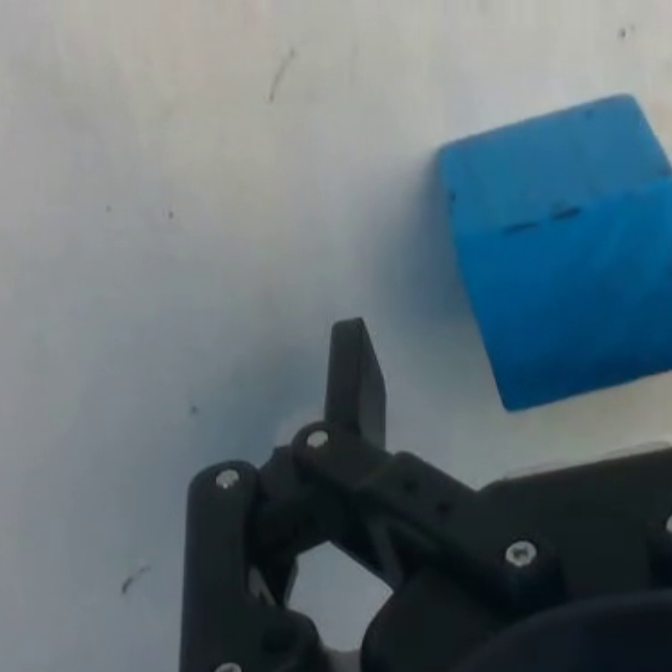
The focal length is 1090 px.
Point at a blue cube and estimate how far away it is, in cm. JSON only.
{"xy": [572, 251], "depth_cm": 23.8}
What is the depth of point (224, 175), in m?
0.274
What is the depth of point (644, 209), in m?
0.233
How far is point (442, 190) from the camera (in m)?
0.279
